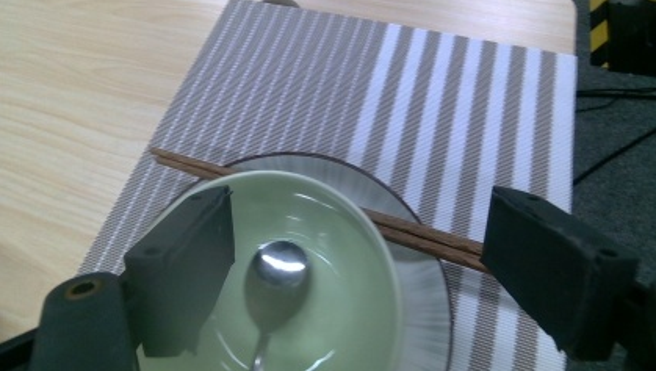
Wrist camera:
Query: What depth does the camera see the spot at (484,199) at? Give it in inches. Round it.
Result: 9 inches
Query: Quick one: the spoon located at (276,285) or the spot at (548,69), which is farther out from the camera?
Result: the spot at (548,69)
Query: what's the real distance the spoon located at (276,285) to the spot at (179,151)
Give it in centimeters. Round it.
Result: 14 centimeters
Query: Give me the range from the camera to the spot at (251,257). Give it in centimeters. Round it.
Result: 19 centimeters
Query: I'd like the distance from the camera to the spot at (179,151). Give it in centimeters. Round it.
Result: 26 centimeters
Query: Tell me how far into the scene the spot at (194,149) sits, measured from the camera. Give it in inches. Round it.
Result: 10 inches
